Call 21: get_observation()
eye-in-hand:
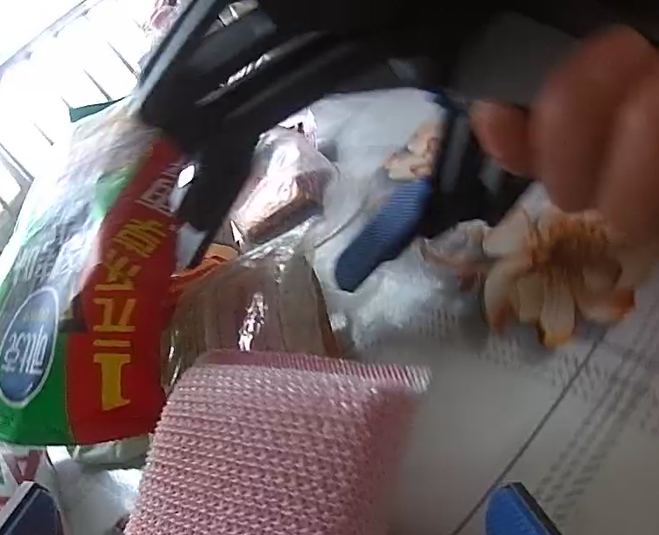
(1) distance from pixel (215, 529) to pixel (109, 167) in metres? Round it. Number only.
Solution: 0.19
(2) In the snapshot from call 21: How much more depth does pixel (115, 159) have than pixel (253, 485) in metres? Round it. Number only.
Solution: 0.11
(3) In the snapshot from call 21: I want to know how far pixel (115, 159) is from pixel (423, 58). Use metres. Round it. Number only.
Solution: 0.19
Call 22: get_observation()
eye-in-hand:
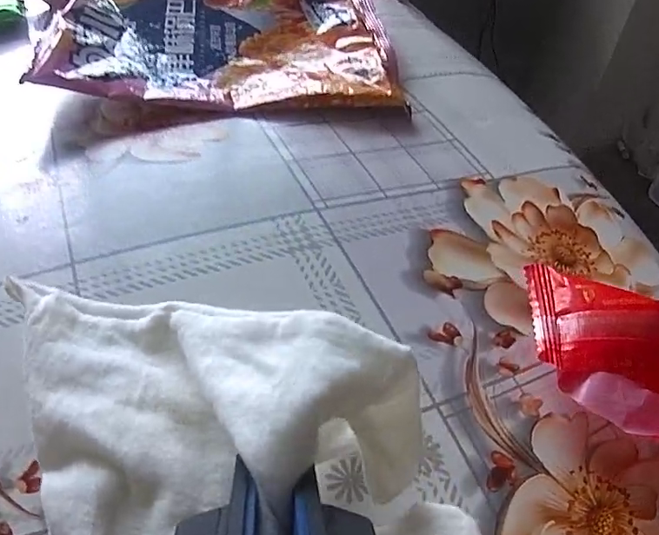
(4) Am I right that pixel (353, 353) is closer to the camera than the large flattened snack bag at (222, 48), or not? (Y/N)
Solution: Y
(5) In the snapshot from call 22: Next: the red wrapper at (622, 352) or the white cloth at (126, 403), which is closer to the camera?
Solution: white cloth
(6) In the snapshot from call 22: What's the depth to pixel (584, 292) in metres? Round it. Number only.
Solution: 0.17
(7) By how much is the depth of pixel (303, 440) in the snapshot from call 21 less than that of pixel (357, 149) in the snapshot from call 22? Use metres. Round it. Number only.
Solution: 0.11
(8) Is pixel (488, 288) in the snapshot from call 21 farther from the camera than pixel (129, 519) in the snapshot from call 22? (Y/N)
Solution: Y
